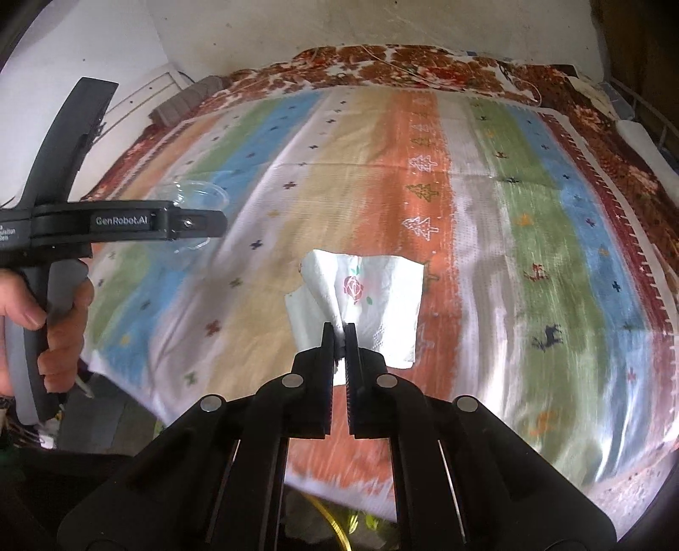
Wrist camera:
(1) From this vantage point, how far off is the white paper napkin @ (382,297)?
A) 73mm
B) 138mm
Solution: B) 138mm
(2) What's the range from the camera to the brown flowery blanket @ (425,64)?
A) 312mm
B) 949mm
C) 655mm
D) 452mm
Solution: C) 655mm
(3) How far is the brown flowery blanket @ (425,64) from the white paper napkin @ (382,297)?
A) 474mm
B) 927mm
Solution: B) 927mm
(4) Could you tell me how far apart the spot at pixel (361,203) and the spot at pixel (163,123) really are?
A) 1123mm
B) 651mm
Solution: A) 1123mm
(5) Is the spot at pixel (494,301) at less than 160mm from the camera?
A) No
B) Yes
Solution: A) No
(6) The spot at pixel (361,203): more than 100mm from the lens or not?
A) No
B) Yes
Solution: B) Yes
